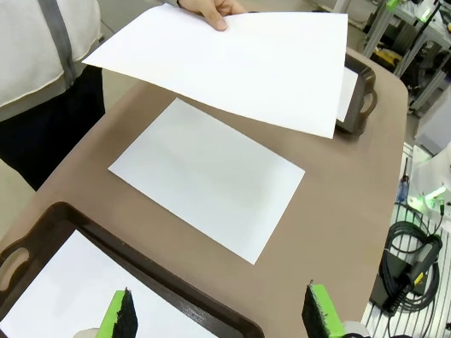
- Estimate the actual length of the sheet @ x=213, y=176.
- 29cm
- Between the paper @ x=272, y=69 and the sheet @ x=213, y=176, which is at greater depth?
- the sheet
